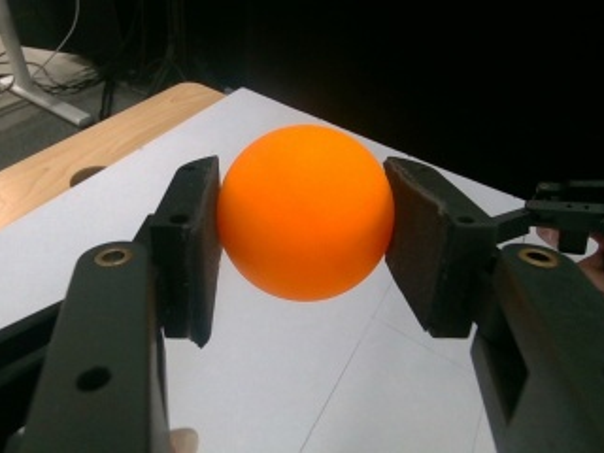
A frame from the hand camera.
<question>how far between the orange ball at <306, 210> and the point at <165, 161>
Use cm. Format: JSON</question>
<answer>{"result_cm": 38.6}</answer>
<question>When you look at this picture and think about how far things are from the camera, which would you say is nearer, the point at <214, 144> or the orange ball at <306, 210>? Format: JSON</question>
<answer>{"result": "orange ball at <306, 210>"}</answer>
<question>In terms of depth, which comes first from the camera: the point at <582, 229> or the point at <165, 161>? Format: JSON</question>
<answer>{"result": "point at <582, 229>"}</answer>
